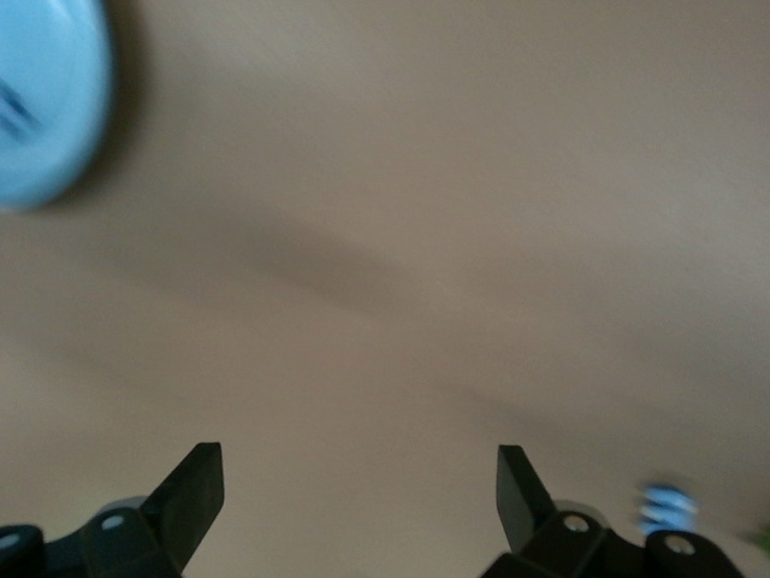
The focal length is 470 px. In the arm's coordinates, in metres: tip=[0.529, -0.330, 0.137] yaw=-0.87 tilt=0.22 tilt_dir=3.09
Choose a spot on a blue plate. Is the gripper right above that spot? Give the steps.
Blue plate: at (54, 41)
Going straight down, the gripper lands at: (406, 337)
Offset right in the picture: about -0.208 m
Offset up in the picture: about 0.182 m
Picture right, in the arm's axes = (cos(yaw), sin(yaw)) = (cos(-0.87), sin(-0.87)) = (0.645, -0.764)
Picture up, in the arm's axes = (-sin(yaw), cos(yaw)) = (0.764, 0.645)
Move = offset right * picture right + offset up * picture up = -0.208 * (0.645, -0.764) + 0.182 * (0.764, 0.645) = (0.005, 0.276) m
Goal = tip + move = (0.529, -0.330) + (0.005, 0.276) = (0.534, -0.054) m
Length of the move = sqrt(0.005^2 + 0.276^2) = 0.276 m
Lined up (within 0.02 m)? 0.276 >= 0.02, so no
